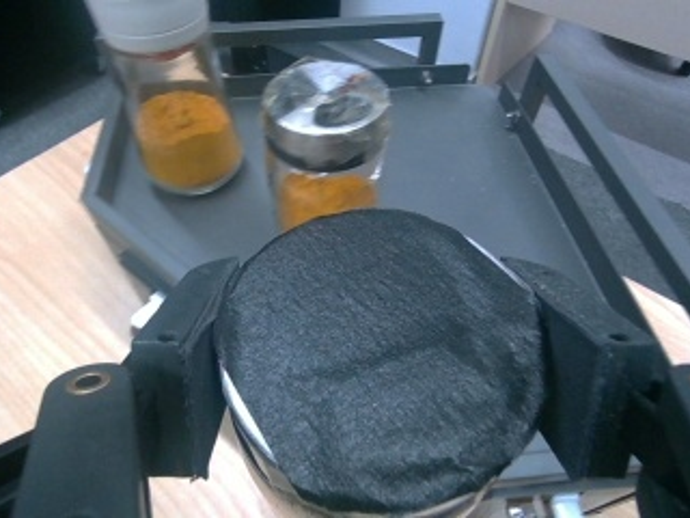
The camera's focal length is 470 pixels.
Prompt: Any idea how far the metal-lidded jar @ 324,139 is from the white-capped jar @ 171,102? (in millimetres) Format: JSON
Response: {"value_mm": 105}

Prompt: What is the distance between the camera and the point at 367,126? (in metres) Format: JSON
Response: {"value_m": 0.190}

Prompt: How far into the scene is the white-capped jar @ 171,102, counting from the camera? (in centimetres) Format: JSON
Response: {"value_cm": 24.1}

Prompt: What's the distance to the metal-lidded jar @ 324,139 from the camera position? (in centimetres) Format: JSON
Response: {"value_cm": 18.6}

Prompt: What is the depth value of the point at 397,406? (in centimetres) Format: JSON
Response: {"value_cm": 6.7}

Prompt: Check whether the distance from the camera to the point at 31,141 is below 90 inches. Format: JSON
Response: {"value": true}

